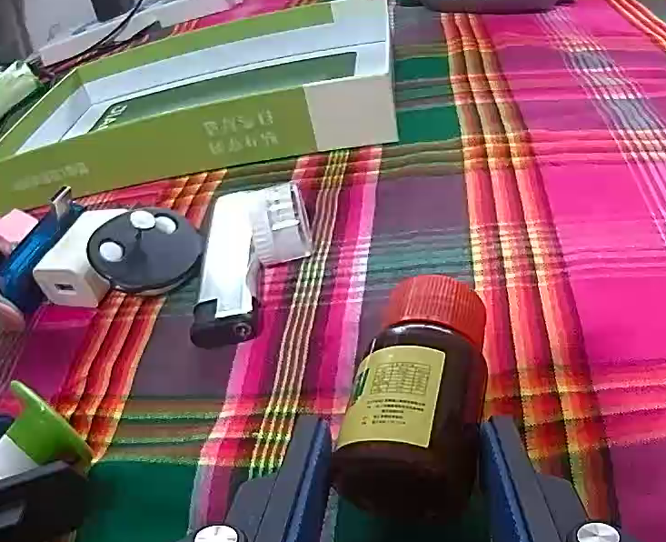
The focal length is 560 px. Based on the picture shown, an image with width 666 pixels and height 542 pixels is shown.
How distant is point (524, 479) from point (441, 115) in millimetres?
210

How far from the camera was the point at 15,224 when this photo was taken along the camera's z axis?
238mm

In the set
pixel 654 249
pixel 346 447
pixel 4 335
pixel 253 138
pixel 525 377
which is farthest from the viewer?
pixel 253 138

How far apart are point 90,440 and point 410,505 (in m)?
0.106

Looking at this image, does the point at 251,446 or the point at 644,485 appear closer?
the point at 644,485

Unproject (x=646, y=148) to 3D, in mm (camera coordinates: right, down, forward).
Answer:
(135, -55, 213)

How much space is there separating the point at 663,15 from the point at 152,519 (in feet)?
1.493

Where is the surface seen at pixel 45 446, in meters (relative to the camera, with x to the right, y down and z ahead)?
(-0.082, 0.048, 0.138)

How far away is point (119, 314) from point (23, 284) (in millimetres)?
50

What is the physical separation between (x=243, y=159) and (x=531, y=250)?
146 mm

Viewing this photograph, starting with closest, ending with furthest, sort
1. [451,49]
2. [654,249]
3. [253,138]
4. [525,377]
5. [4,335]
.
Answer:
[525,377] → [654,249] → [4,335] → [253,138] → [451,49]

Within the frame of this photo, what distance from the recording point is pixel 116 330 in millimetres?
197

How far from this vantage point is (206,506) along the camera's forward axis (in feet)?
0.444

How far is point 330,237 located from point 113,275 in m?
0.082

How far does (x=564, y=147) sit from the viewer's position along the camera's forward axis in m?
0.224

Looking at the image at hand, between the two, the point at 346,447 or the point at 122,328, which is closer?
the point at 346,447

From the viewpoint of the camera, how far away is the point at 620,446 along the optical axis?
121 mm

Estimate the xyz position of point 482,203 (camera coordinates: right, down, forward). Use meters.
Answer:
(0.057, -0.026, 0.207)

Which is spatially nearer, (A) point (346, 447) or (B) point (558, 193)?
(A) point (346, 447)

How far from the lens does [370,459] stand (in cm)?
10.6

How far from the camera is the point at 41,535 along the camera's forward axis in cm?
11.7

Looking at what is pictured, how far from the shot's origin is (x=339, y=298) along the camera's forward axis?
18.5 centimetres

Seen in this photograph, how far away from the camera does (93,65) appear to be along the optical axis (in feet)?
1.247
